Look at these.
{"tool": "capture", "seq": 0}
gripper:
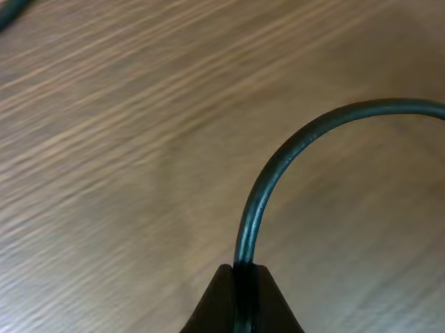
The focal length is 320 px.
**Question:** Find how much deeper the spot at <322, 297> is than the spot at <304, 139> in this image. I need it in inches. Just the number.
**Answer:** 1.0

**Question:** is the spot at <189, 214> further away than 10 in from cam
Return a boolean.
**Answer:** false

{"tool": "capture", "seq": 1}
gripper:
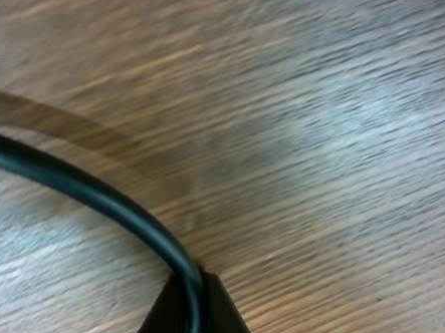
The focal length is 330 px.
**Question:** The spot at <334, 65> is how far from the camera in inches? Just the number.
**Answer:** 2.9

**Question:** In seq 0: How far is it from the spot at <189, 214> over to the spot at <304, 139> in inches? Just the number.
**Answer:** 2.3

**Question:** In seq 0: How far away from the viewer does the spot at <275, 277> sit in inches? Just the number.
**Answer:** 5.2

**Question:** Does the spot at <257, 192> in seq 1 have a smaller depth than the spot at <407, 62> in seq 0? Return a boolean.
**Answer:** true

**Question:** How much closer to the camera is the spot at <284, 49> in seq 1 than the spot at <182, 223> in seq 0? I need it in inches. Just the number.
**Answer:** 2.5

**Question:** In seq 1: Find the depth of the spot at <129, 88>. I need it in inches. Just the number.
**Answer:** 2.5

